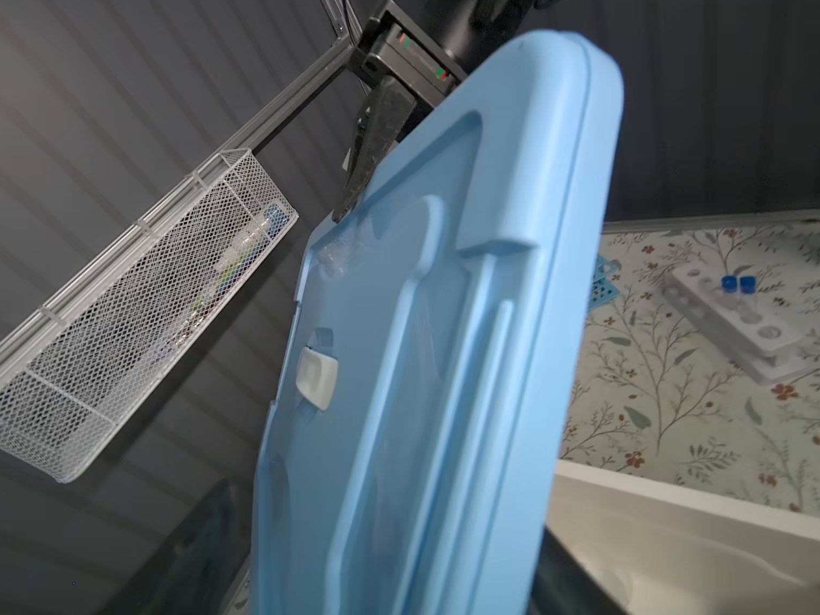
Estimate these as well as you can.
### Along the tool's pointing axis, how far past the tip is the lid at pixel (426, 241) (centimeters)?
4.9 centimeters

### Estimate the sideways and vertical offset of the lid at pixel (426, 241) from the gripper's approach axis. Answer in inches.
right: 0.9 inches / up: 1.9 inches

